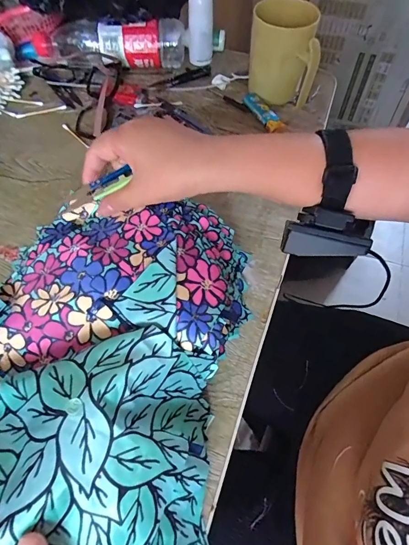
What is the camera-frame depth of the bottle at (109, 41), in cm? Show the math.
Edges: (32, 40), (184, 44)
True size parallel to the image plane: about 22.7 cm
Apparent size = sqrt((184 - 32)^2 + (44 - 40)^2) = 152 px
Focal length: about 350 px
Depth = focal length * true size / apparent size = 350 * 22.7 / 152 = 52.3 cm
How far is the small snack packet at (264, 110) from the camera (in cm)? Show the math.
Edges: (247, 93), (280, 132)
True size parallel to the image plane: about 7.2 cm
Apparent size = sqrt((280 - 247)^2 + (132 - 93)^2) = 51 px
Depth = focal length * true size / apparent size = 350 * 7.2 / 51 = 49.4 cm
